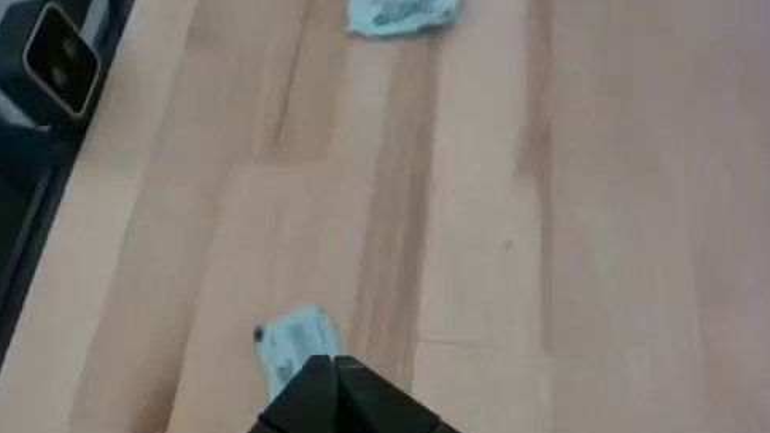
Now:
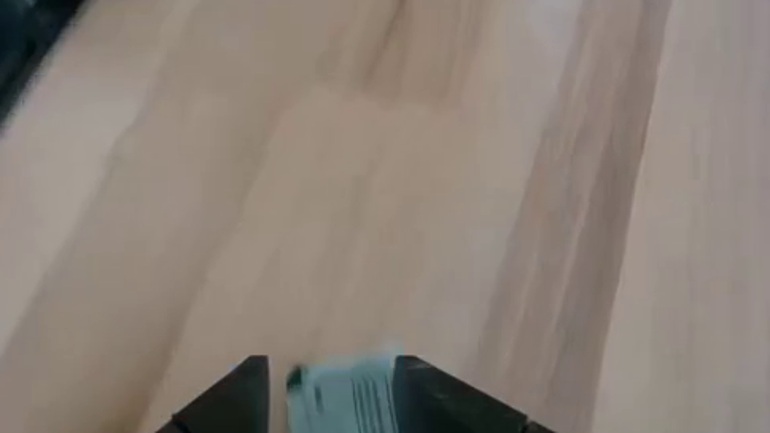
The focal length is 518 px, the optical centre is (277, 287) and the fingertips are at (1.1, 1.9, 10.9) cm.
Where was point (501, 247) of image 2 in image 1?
[361, 237]
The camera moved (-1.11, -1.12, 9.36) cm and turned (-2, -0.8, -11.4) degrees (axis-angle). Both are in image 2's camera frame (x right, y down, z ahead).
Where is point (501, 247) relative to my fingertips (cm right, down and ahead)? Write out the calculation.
Same point in image 1: (361, 237)
Lens distortion: small
With the camera's turn undone = (361, 237) rotated by (2, 0.8, 11.4) degrees = (379, 237)
Disparity in x = 379 - 501 = -122 px
Pixels from centre = 379 - 277 = 102 px
Depth = (focal length * move right - pixels from centre * move ahead) / disparity = (518 * (-1.11) - 102 * 9.36) / (-122) = (-574.98 - 954.72) / (-122) = -1529.7 / (-122) = 12.5 cm
Right of the camera = (x - centre x) * depth / focal length = (501 - 277) * 12.5 / 518 = 5.4 cm
Down from the camera = (y - centre y) * depth / focal length = (247 - 287) * 12.5 / 518 = -1.0 cm
From the fingertips = (right, down, depth) - fingertips = (5.4, -1.0, 12.5) - (1.1, 1.9, 10.9) = (4.3, -2.9, 1.6) cm
If I closed now, would that point be between the fingertips? no
